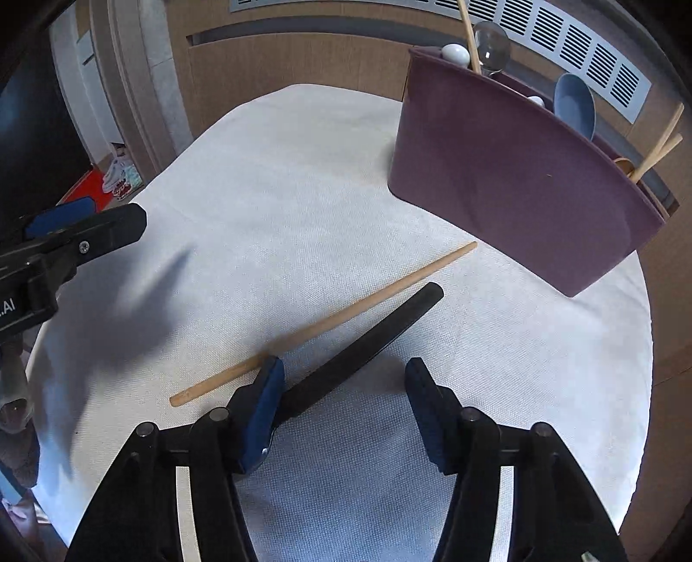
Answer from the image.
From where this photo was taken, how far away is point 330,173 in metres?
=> 0.193
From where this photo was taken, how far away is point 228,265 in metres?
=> 0.149
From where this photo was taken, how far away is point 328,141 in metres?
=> 0.217
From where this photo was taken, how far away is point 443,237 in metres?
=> 0.168
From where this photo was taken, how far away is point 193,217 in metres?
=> 0.167
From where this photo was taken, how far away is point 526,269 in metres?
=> 0.162
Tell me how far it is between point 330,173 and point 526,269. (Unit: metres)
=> 0.166
